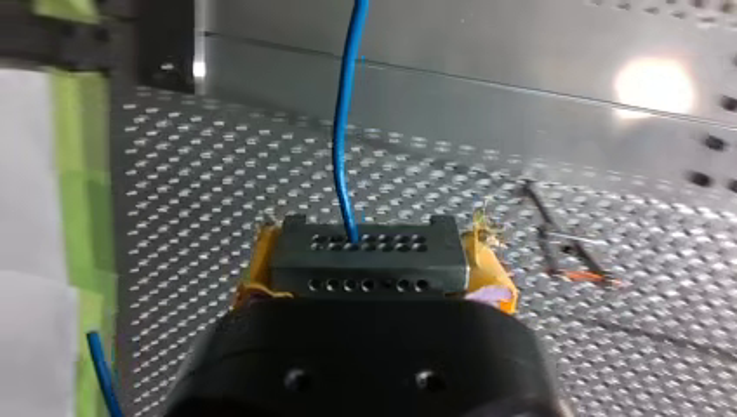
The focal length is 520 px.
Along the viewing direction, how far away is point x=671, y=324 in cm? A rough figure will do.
46 centimeters
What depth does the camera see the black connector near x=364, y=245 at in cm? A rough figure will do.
12 centimeters
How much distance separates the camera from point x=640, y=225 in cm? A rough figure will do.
44 centimeters
